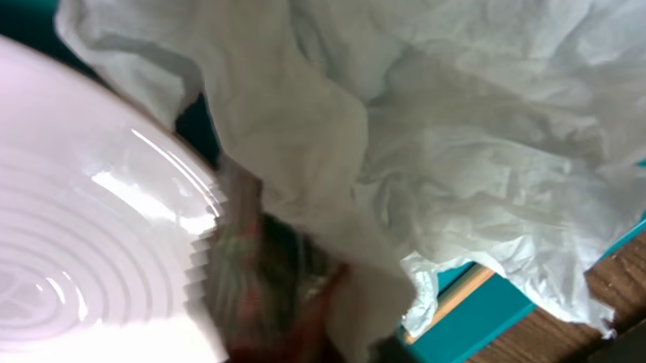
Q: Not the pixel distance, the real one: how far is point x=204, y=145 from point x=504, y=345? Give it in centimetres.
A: 18.6 centimetres
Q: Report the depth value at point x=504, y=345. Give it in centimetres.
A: 18.4 centimetres
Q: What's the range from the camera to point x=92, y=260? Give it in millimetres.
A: 113 millimetres
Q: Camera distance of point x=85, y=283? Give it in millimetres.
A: 118 millimetres
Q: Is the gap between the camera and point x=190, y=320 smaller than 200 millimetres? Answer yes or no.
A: Yes
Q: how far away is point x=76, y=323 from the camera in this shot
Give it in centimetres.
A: 12.6 centimetres
